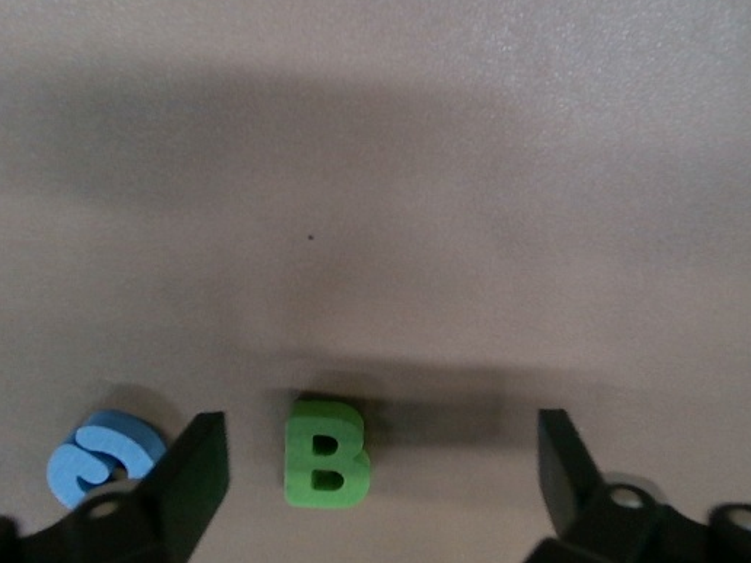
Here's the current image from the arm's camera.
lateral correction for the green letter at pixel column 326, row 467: left
